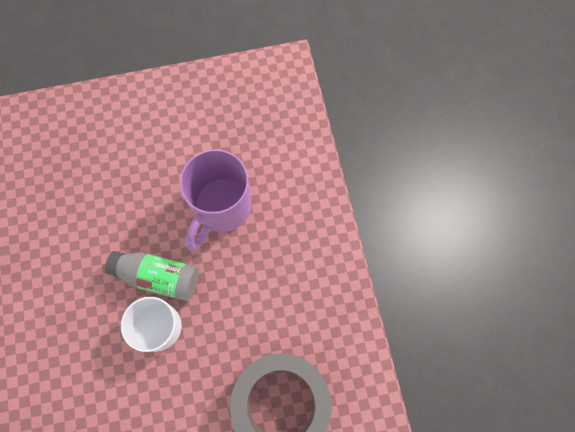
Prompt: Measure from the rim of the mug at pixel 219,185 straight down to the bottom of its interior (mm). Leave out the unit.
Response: 87

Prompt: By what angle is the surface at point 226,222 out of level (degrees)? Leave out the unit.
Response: 88

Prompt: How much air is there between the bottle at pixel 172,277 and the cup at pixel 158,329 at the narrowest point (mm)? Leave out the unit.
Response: 8

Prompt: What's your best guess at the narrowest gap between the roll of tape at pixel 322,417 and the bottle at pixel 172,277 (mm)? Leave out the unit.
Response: 109

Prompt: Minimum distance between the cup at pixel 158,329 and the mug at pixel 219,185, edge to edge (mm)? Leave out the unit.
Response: 67

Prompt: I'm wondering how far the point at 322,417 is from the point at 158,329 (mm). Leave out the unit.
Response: 226

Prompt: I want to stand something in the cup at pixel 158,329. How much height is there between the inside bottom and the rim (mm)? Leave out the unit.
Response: 43

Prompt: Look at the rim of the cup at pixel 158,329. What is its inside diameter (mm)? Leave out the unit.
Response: 59

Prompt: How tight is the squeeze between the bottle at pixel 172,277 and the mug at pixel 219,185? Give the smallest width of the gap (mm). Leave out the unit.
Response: 19

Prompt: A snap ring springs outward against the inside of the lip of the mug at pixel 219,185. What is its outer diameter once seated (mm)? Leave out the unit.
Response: 76

